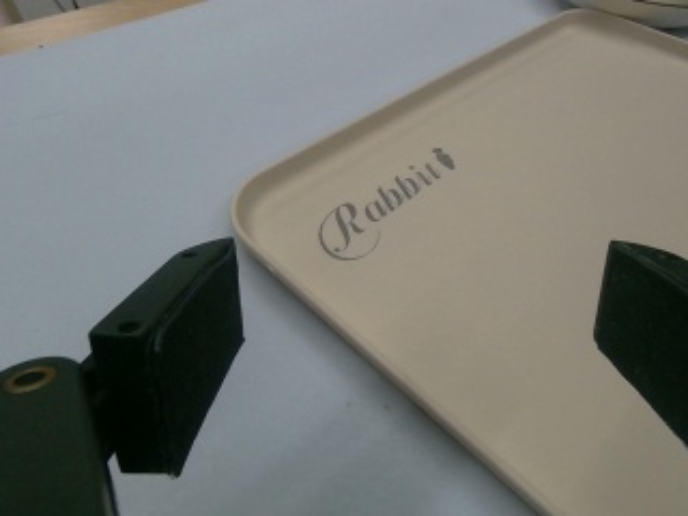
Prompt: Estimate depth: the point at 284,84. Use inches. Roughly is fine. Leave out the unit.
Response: 13

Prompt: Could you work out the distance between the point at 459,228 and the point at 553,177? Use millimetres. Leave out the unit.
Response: 74

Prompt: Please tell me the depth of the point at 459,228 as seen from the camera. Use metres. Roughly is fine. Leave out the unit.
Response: 0.23

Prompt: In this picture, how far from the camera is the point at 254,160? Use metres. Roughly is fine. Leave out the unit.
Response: 0.27

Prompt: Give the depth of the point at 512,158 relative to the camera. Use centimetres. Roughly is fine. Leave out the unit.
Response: 27

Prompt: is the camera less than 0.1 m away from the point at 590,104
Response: No

